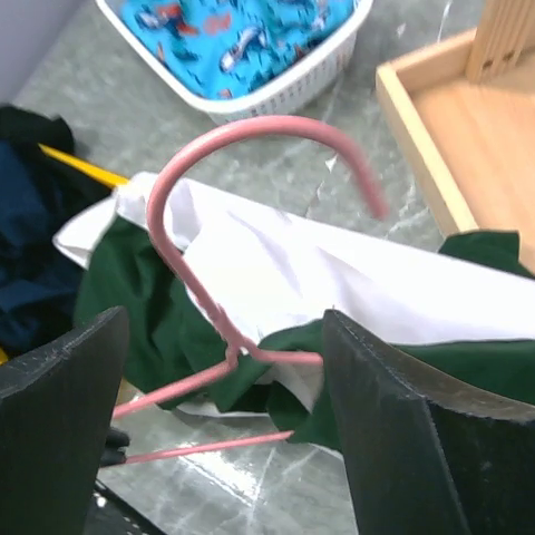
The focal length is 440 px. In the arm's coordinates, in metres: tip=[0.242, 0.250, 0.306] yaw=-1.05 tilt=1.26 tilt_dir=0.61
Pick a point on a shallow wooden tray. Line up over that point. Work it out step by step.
Shallow wooden tray: at (493, 145)
Spot straight below the gripper: (326, 394)
Gap right in the picture ≈ 0.188 m
Gap up in the picture ≈ 0.239 m
Picture right, in the arm's axes = (cos(yaw), sin(yaw)) = (cos(-1.05), sin(-1.05)) = (0.498, -0.867)
Picture up, in the arm's axes = (-sin(yaw), cos(yaw)) = (0.867, 0.498)
Move = gap right * picture right + gap up * picture up = 0.188 * (0.498, -0.867) + 0.239 * (0.867, 0.498) = (0.301, -0.044) m
Goal = tip + move = (0.242, 0.250) + (0.301, -0.044) = (0.543, 0.206) m
Distance to move = sqrt(0.301^2 + (-0.044)^2) = 0.304 m
Lined up before the move (within 0.02 m)? 0.304 >= 0.02, so no
